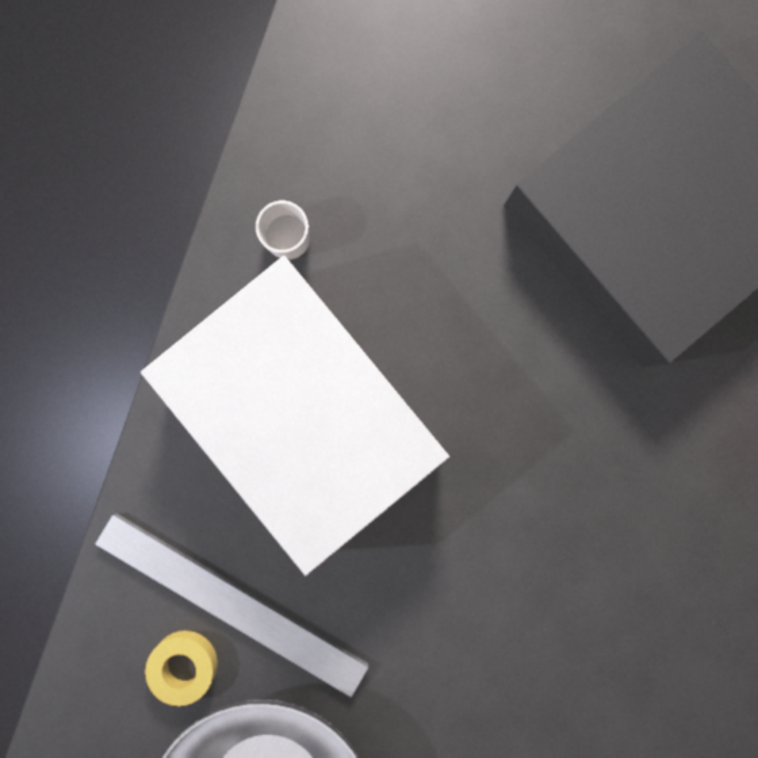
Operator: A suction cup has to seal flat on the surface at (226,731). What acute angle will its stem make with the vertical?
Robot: 27 deg.
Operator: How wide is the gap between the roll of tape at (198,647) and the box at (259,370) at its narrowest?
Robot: 13.1 cm.
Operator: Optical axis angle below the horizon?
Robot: 88 deg.
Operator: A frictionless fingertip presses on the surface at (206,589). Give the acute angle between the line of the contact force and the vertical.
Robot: 0 deg.
